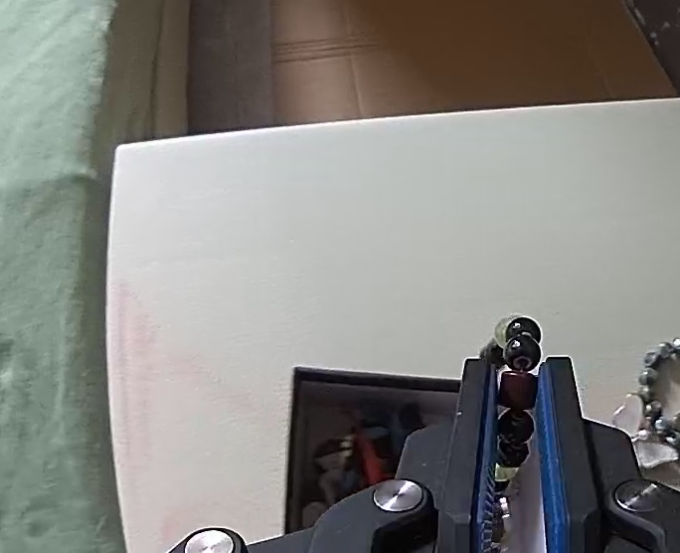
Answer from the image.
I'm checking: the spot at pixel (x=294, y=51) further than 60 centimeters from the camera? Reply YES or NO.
YES
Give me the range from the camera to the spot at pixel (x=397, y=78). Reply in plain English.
I'd estimate 92.3 centimeters.
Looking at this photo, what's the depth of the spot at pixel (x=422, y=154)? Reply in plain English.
The depth is 33.7 centimeters.
